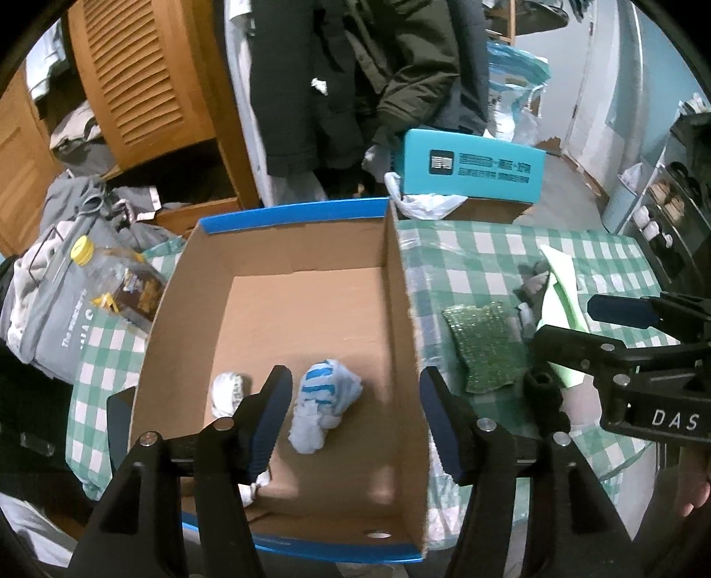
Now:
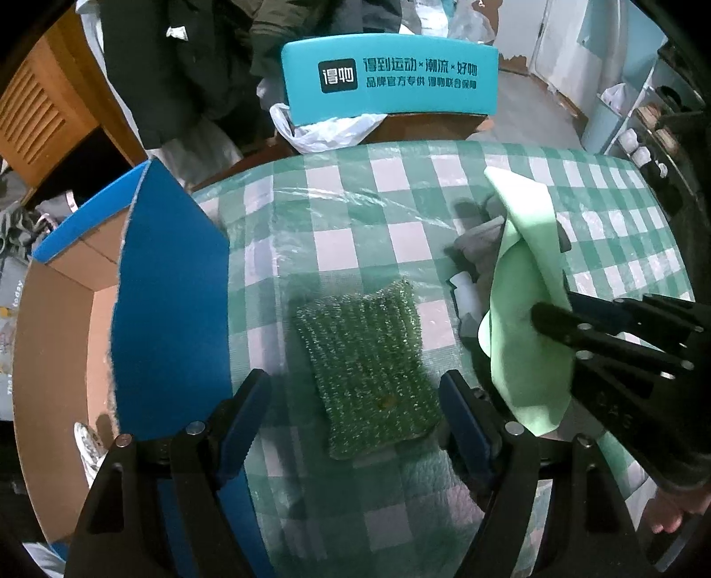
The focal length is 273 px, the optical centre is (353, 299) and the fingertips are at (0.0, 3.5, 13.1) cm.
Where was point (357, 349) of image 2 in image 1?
[479, 332]
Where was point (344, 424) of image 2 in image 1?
[475, 370]
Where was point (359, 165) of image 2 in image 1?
[467, 234]
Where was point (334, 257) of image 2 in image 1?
[459, 285]
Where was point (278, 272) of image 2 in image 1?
[431, 287]
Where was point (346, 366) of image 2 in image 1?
[474, 340]
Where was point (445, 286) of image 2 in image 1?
[514, 310]
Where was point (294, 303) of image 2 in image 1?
[442, 305]
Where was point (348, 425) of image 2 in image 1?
[477, 371]
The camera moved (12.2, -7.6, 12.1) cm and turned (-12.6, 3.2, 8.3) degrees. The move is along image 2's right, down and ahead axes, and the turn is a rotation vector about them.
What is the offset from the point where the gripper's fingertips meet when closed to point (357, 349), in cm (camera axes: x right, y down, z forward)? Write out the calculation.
Match in image 1: (479, 332)
Lens distortion: too large to triangulate
Estimated depth ≈ 16.9 cm
Right of the camera = (x - centre x) * depth / focal length = (357 - 353) * 16.9 / 273 = 0.2 cm
Down from the camera = (y - centre y) * depth / focal length = (349 - 299) * 16.9 / 273 = 3.1 cm
Offset = (right, down, depth) - fingertips = (0.2, 3.1, 16.9) - (0.0, 3.5, 13.1) = (0.2, -0.4, 3.8) cm
Between the fingers? no
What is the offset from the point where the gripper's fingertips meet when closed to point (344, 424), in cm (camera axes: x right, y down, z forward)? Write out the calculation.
Match in image 1: (475, 370)
Lens distortion: small
Corrected for the turn = (475, 370) rotated by (12.6, -3.2, -8.3) degrees = (459, 292)
Disparity in y = 292 - 424 = -132 px
Pixels from centre = 292 - 299 = -7 px
Depth = (focal length * move down - pixels from centre * move ahead) / disparity = (273 * (-7.6) - (-7) * 12.1) / (-132) = (-2074.8 - (-84.7)) / (-132) = -1990.1 / (-132) = 15.1 cm
Right of the camera ≈ -0.6 cm
Down from the camera ≈ 7.5 cm
Offset = (right, down, depth) - fingertips = (-0.6, 7.5, 15.1) - (0.0, 3.5, 13.1) = (-0.6, 4.0, 2.0) cm
Between the fingers? no
